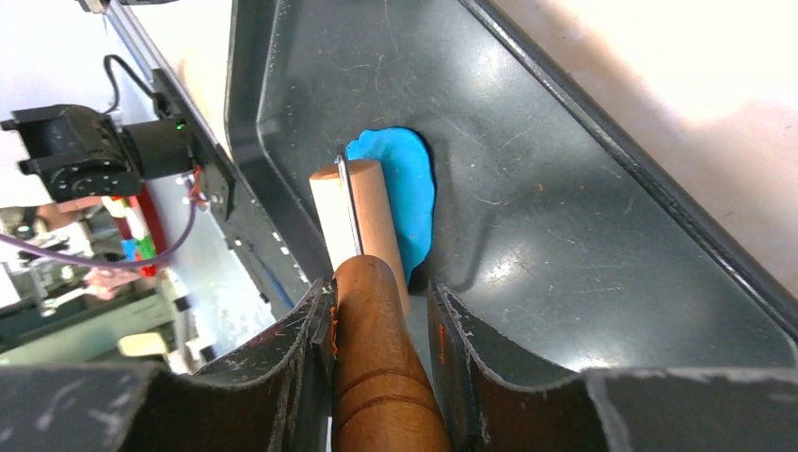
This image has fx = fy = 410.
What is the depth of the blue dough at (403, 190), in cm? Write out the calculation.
Actual size ≈ 7.3 cm
Endpoints: (376, 130), (430, 246)
Size in the image = √((430 − 376)² + (246 − 130)²) = 128 px
Distance from the camera = focal length × actual size ÷ size in the image = 410 × 7.3 ÷ 128 = 23.4 cm
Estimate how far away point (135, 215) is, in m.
0.761
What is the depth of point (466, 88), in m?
0.182
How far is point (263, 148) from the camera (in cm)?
35.4
